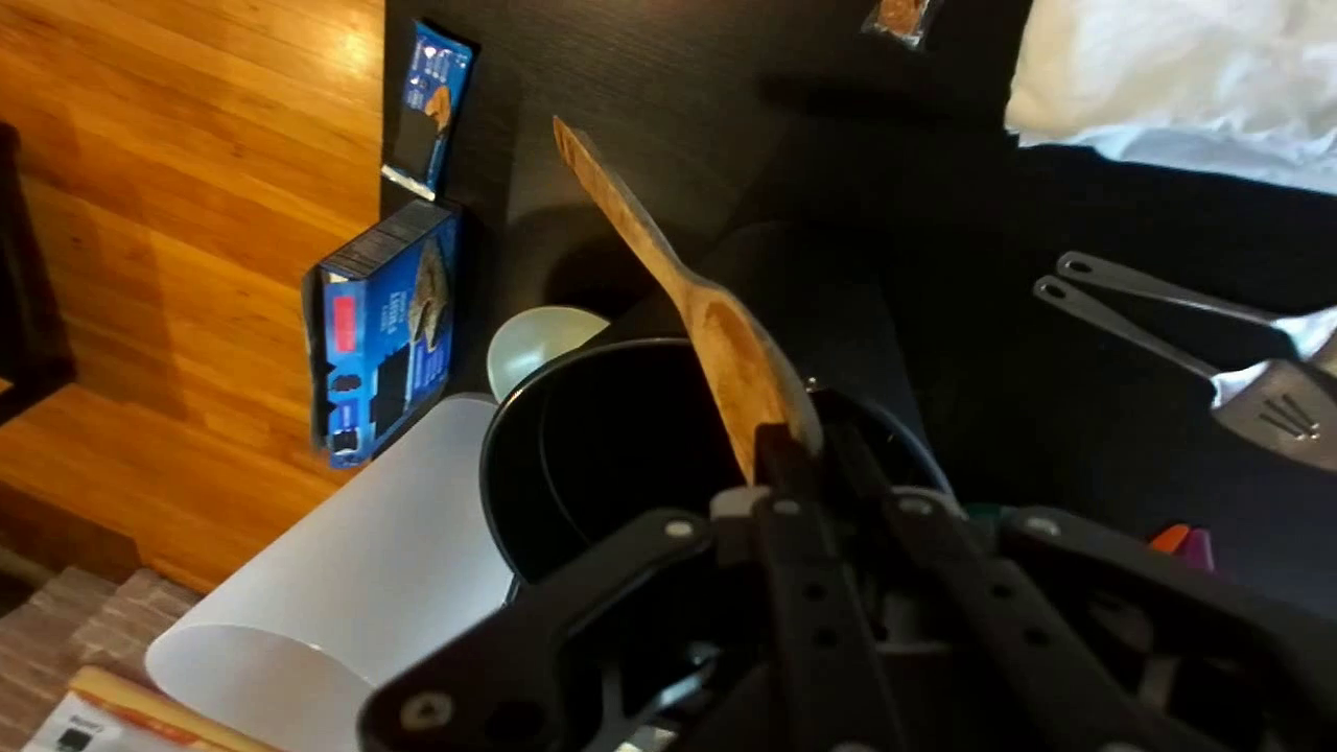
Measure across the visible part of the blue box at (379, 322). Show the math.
True size ≈ 20.8 cm
Edges: (372, 456), (386, 219)
Size in pixels = √((386 - 372)² + (456 - 219)²) = 237 px
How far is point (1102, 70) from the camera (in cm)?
46.1
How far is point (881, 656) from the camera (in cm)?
9.4
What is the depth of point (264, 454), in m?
2.19
